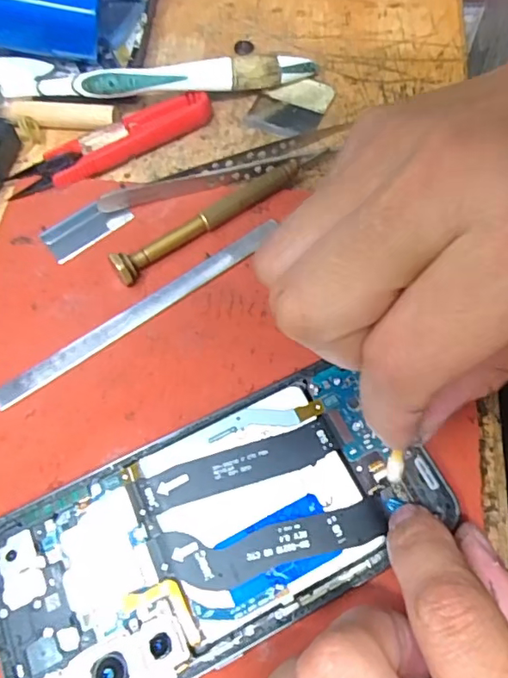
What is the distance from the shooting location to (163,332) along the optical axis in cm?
21.3

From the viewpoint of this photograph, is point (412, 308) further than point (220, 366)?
No

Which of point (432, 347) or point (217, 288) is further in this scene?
point (217, 288)

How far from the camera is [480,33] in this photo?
39.5 cm

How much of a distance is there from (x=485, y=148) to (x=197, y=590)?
0.486 ft

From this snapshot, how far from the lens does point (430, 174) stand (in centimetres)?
12.1

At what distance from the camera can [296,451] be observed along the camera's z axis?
18.5cm

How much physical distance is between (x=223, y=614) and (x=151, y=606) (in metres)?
0.02

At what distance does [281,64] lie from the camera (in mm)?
261

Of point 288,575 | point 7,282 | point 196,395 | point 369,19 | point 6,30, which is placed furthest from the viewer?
point 369,19

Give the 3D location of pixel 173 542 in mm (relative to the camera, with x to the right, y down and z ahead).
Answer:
(-26, 65, 175)

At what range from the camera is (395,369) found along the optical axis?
12.6 cm

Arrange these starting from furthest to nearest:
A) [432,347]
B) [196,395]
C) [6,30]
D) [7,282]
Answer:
[6,30]
[7,282]
[196,395]
[432,347]

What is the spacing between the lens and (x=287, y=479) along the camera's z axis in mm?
181

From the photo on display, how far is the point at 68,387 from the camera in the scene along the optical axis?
0.671 ft

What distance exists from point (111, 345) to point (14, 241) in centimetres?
7.0

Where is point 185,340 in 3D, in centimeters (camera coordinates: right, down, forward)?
(-2.7, 0.1, 21.1)

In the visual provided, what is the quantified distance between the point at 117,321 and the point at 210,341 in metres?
0.04

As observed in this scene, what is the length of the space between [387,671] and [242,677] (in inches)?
2.21

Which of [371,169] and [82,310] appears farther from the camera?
[82,310]

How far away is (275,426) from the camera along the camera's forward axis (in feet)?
0.62

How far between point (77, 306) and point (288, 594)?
0.443 feet

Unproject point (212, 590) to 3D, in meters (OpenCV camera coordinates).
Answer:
(-0.013, 0.078, 0.168)
